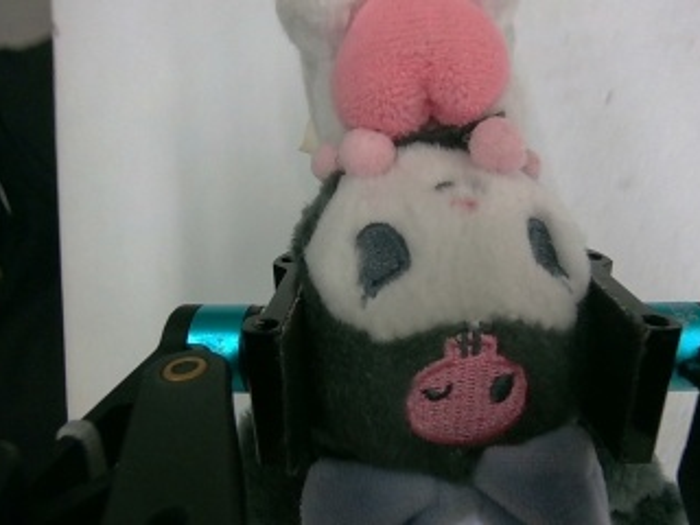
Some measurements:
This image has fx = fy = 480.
Of the point at (558, 493) and the point at (565, 143), the camera is farther from the point at (565, 143).
Measured point to point, the point at (690, 467) and the point at (674, 372) are 1.4 cm apart.
In this photo, of the point at (259, 149) and the point at (690, 467), the one closer to the camera is the point at (690, 467).
The camera is separated from the point at (16, 162) by 36.6 cm.
The point at (674, 372) appears at a camera distance of 6.9 cm.
